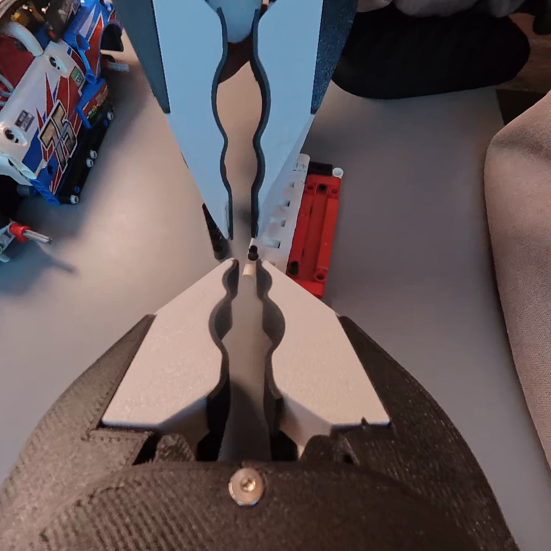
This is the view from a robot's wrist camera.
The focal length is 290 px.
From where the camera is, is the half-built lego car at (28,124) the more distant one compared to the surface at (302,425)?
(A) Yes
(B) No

(A)

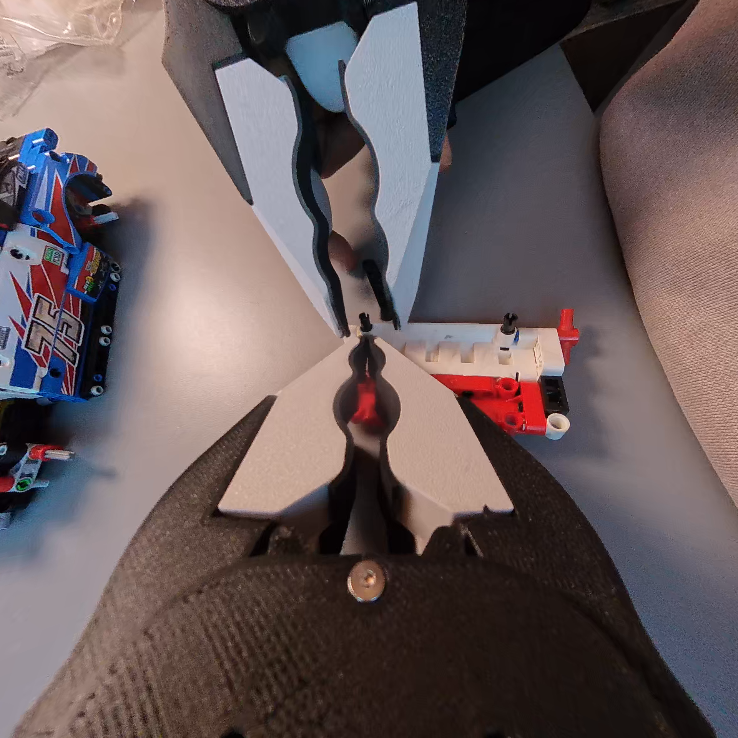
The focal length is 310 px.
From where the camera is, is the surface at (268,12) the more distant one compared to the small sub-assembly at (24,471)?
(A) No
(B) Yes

(A)

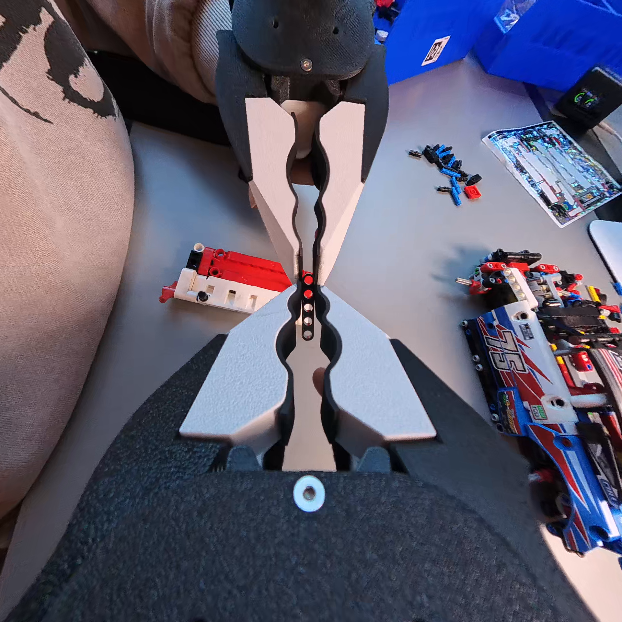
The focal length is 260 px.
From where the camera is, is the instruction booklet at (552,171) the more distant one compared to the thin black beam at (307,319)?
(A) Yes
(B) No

(A)

